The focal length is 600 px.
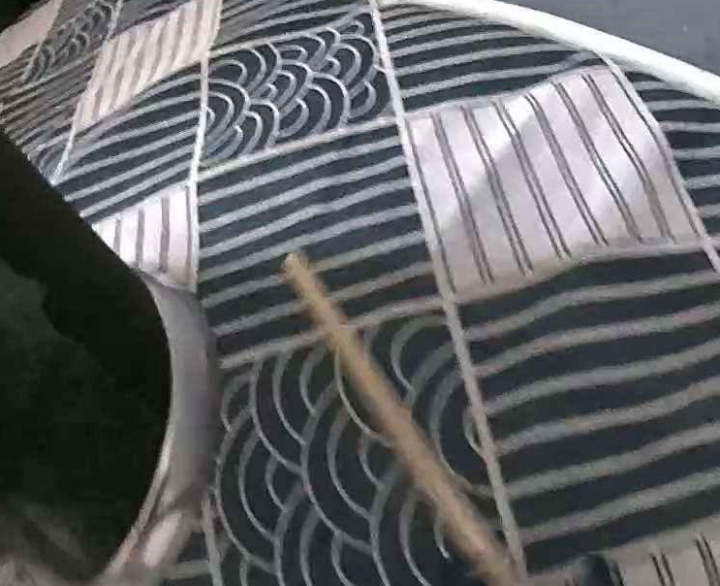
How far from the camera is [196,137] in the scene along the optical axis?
221 mm

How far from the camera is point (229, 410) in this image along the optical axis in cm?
15.5

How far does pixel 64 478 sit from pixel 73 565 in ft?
0.082

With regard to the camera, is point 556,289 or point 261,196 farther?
point 261,196

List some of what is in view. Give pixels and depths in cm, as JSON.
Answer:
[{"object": "single slanted chopstick", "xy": [402, 426], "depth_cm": 14.0}]

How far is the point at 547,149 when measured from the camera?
0.172 meters

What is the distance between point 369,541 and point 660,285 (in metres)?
0.097

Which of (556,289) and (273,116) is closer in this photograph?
(556,289)

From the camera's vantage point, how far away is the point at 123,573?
133 millimetres

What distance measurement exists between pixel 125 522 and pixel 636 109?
0.189m

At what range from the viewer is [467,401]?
0.453 ft

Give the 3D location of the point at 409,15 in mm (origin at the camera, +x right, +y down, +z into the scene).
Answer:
(13, -115, 227)

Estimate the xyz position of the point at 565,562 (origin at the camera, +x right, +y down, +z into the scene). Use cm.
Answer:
(4.3, 5.7, 11.3)

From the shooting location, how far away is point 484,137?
0.593ft

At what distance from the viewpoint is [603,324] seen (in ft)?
0.455

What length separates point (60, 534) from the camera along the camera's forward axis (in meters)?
0.112

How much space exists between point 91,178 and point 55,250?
12.9cm

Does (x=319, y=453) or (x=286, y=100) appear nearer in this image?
(x=319, y=453)
